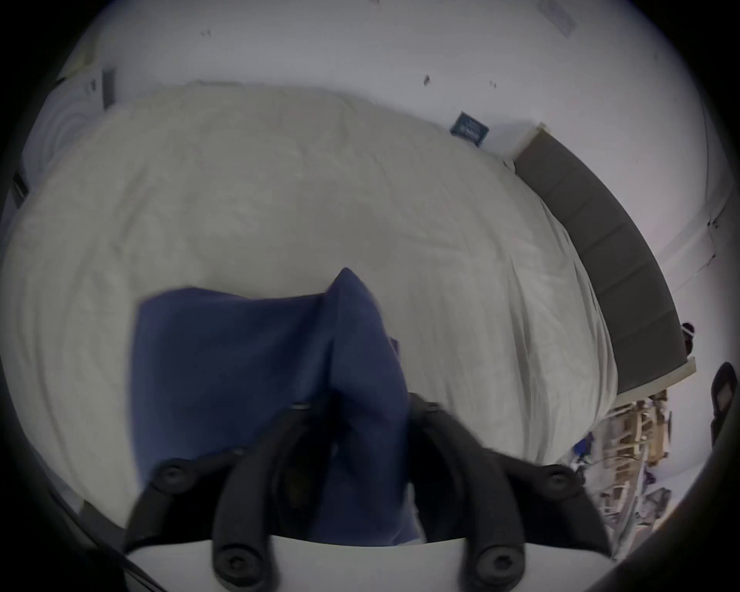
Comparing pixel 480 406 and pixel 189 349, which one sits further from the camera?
pixel 480 406

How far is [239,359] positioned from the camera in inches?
5.29

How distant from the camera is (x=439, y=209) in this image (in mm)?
322

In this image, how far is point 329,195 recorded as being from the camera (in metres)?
0.248

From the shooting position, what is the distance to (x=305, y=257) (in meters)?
0.201

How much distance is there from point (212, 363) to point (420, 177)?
0.406 metres

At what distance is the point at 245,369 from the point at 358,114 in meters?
0.648

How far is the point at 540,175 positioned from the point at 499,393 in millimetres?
989

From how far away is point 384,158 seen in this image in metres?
0.347

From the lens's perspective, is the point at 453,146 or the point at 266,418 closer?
the point at 266,418

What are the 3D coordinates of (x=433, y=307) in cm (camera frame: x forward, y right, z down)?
(23.1, 6.8, 1.1)

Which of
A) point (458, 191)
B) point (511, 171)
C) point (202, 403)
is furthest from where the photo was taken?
point (511, 171)

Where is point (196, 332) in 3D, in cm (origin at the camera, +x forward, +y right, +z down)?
(12.8, -12.8, 2.6)

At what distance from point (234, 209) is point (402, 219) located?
0.204 m

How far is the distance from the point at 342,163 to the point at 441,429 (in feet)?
1.128

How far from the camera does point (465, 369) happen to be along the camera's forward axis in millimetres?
213

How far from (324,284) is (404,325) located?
0.084m

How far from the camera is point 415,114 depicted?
0.740 meters

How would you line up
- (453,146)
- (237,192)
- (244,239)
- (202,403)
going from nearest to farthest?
(202,403) < (244,239) < (237,192) < (453,146)

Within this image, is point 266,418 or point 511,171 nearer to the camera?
point 266,418

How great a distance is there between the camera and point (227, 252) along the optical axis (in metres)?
0.172

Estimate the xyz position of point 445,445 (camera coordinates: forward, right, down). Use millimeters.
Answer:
(63, 26, 52)

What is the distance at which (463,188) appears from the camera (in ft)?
1.329
